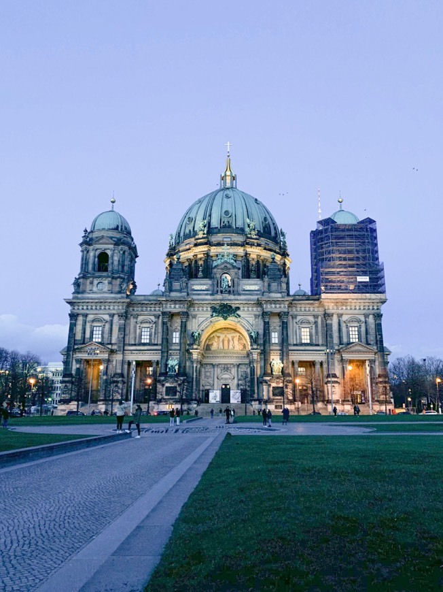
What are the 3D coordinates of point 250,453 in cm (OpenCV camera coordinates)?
(96, 524, 1577)

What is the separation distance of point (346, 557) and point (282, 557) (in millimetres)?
620

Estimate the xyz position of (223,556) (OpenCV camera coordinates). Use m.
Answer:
(0.02, 2.65, 4.82)

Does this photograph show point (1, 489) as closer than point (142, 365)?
Yes

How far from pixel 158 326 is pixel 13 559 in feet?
231

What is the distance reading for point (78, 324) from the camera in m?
74.4

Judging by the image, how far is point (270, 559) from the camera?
4.64 metres

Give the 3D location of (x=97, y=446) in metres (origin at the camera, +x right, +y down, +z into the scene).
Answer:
(-5.43, 6.60, 20.77)

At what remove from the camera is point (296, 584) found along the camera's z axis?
13.3 ft

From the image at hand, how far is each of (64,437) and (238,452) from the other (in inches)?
390

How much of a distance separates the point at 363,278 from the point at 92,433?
6000 centimetres

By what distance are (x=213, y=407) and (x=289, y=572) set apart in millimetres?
66835

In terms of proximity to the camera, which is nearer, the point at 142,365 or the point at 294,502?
the point at 294,502

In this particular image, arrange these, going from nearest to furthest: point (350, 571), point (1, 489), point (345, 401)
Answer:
point (350, 571)
point (1, 489)
point (345, 401)

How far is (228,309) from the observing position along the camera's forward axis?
7331cm

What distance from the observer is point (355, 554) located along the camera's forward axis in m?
4.72

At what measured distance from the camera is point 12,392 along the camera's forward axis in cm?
7081

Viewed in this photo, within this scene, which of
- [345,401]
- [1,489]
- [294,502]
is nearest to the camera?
[294,502]

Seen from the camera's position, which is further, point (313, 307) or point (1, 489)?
point (313, 307)

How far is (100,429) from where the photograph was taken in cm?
3372

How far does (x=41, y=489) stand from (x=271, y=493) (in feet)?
17.1

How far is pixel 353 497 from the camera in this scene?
7539 millimetres

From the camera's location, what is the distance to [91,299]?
74.8 meters
